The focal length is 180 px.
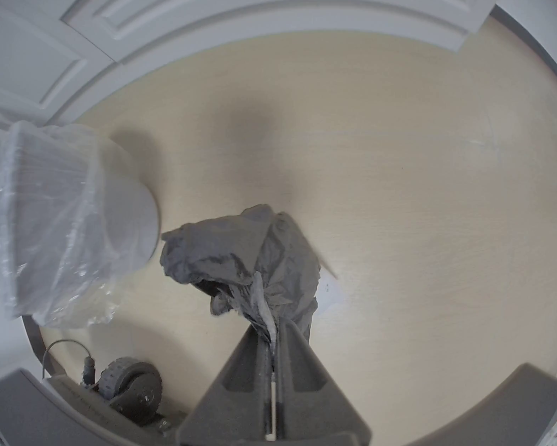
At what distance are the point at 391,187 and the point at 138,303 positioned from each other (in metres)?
0.508

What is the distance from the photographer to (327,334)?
9.83 inches

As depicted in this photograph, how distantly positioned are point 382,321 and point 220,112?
1.422ft

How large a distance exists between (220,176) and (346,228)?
0.683 ft

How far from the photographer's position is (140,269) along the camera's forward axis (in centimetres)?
29.7

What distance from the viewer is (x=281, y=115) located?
0.886 ft

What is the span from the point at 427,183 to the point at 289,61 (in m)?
0.316

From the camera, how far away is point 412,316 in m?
0.233

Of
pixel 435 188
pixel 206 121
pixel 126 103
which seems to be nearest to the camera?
pixel 435 188

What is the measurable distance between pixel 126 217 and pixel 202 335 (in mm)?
230

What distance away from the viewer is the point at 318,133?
10.32 inches

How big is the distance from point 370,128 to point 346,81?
0.317ft

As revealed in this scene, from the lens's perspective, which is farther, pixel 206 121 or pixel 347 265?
pixel 206 121

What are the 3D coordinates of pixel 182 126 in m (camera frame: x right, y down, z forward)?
(-0.179, -0.183, 0.294)

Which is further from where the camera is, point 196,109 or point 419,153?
point 196,109

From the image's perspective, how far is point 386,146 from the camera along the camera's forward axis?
0.249 m

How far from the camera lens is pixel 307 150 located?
0.264 m

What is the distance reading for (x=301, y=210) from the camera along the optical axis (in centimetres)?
26.2

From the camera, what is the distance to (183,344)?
0.280 metres

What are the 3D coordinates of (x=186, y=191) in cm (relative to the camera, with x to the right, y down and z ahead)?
(-15.6, -5.4, 28.8)

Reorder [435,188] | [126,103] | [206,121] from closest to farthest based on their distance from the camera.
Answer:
[435,188] → [206,121] → [126,103]

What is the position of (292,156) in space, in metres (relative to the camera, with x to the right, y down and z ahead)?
(0.022, -0.099, 0.266)

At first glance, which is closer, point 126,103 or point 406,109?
point 406,109
